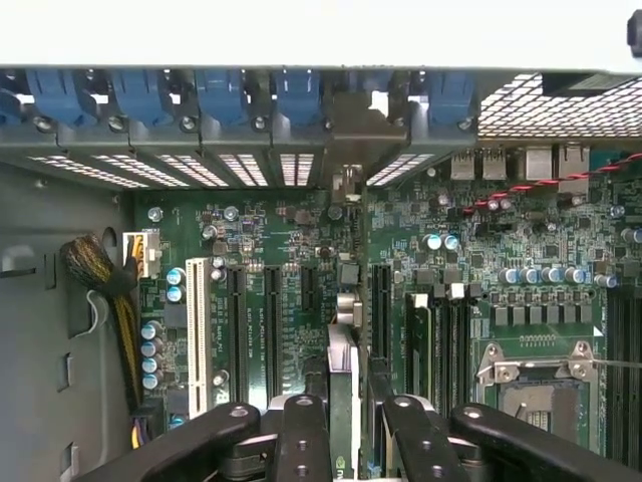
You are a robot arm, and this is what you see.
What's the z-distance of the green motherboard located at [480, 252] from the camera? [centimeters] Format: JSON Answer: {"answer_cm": 23.1}
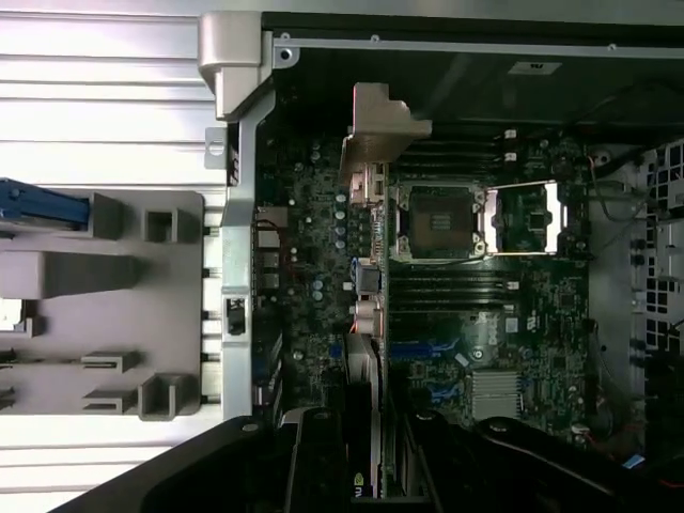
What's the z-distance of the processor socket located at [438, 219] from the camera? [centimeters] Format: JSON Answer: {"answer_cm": 38.4}
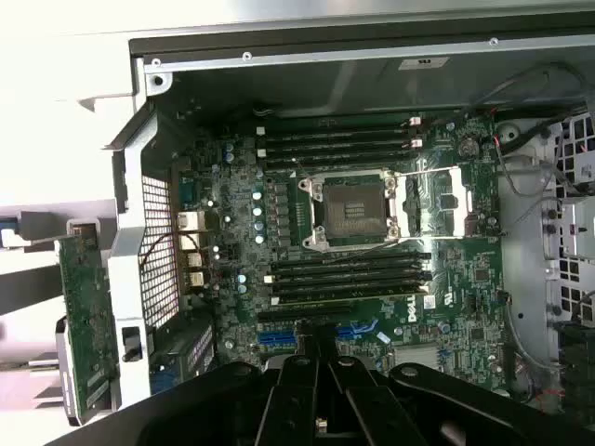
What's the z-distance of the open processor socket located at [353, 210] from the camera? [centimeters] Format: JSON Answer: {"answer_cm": 34.9}
